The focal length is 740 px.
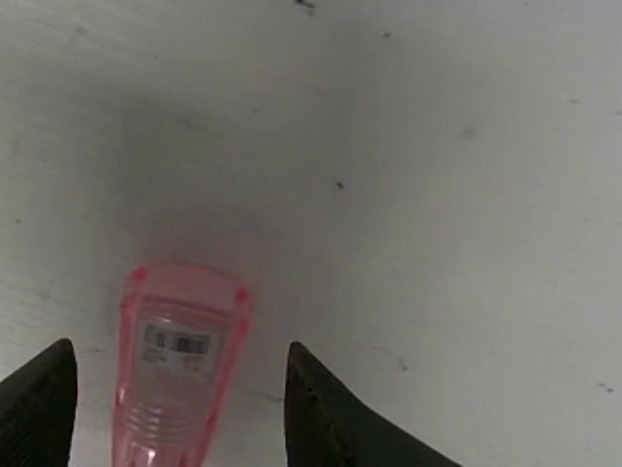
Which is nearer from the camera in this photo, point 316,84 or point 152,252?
point 316,84

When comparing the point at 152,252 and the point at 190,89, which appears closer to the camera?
the point at 190,89

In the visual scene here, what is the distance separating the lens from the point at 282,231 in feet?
0.48

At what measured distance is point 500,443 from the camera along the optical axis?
188 millimetres

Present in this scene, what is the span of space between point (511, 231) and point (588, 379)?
0.159ft

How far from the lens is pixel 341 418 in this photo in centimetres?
10.3

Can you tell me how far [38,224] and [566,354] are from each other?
117 millimetres

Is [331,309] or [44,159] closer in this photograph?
[44,159]

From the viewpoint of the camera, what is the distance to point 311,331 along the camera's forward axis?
0.539ft

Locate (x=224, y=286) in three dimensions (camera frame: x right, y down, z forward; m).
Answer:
(-0.018, 0.011, 0.152)

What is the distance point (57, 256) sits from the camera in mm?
149

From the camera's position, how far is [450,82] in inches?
5.08

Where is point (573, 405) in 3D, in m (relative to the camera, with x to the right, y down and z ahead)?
(0.061, 0.040, 0.180)

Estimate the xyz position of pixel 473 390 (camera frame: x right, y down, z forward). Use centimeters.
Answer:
(3.7, 3.7, 17.6)

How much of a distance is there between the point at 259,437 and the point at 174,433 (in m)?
0.03

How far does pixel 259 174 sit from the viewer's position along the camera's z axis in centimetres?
13.9

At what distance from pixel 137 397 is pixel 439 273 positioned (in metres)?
0.07

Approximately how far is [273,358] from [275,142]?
5.6 cm

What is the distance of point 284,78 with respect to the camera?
0.13 meters

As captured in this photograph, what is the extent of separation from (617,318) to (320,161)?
0.07 meters

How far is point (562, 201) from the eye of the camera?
144 millimetres
